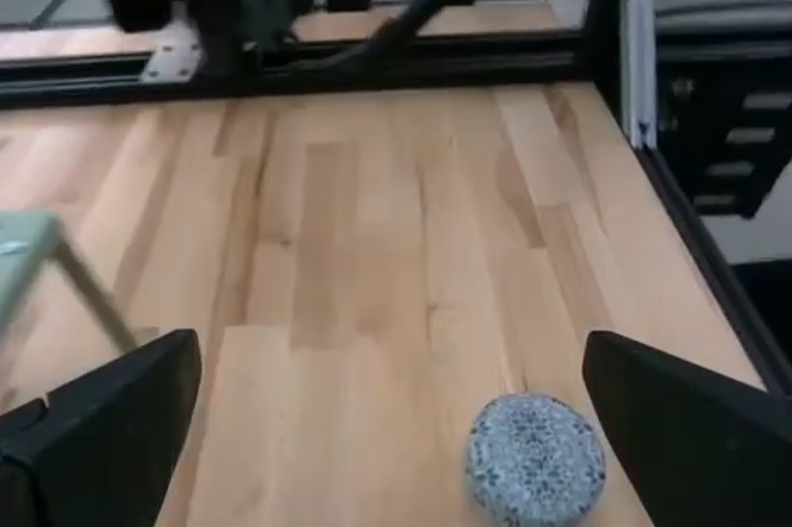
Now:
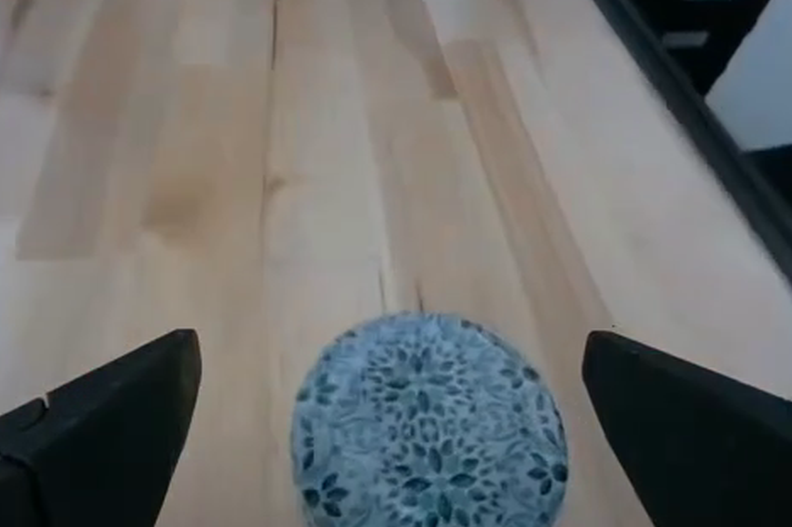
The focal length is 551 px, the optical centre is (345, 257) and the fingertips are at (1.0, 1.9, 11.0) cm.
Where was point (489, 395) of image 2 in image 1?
[566, 436]
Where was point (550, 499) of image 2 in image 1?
[596, 486]
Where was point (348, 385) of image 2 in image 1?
[496, 427]
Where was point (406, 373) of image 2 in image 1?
[524, 423]
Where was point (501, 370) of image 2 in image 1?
[572, 424]
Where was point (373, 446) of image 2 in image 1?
[509, 456]
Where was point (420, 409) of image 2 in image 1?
[531, 440]
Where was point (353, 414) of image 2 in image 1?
[499, 441]
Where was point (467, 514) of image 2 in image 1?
[555, 489]
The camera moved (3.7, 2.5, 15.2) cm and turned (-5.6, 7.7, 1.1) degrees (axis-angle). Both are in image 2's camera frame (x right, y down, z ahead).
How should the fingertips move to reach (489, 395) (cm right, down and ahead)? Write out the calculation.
In image 1: (566, 436)
Lens distortion: small
With the camera's turn undone = (566, 436) rotated by (5.6, -7.7, -1.1) degrees = (482, 369)
Disparity in y = 369 - 395 = -26 px
Pixels from centre = 369 - 257 = 112 px
Depth = (focal length * move down - pixels from centre * move ahead) / disparity = (551 * 2.5 - 112 * 15.2) / (-26) = (1377.5 - 1702.4) / (-26) = -324.9 / (-26) = 12.5 cm
Right of the camera = (x - centre x) * depth / focal length = (489 - 345) * 12.5 / 551 = 3.3 cm
Down from the camera = (y - centre y) * depth / focal length = (395 - 257) * 12.5 / 551 = 3.1 cm
From the fingertips = (right, down, depth) - fingertips = (3.3, 3.1, 12.5) - (1.0, 1.9, 11.0) = (2.3, 1.2, 1.5) cm
Between the fingers? maybe
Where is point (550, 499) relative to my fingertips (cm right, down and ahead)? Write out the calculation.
In image 1: (596, 486)
Lens distortion: small
With the camera's turn undone = (596, 486) rotated by (5.6, -7.7, -1.1) degrees = (508, 412)
Disparity in y = 412 - 499 = -87 px
Pixels from centre = 412 - 257 = 155 px
Depth = (focal length * move down - pixels from centre * move ahead) / disparity = (551 * 2.5 - 155 * 15.2) / (-87) = (1377.5 - 2356) / (-87) = -978.5 / (-87) = 11.2 cm
Right of the camera = (x - centre x) * depth / focal length = (550 - 345) * 11.2 / 551 = 4.2 cm
Down from the camera = (y - centre y) * depth / focal length = (499 - 257) * 11.2 / 551 = 4.9 cm
From the fingertips = (right, down, depth) - fingertips = (4.2, 4.9, 11.2) - (1.0, 1.9, 11.0) = (3.2, 3.0, 0.2) cm
Between the fingers? no
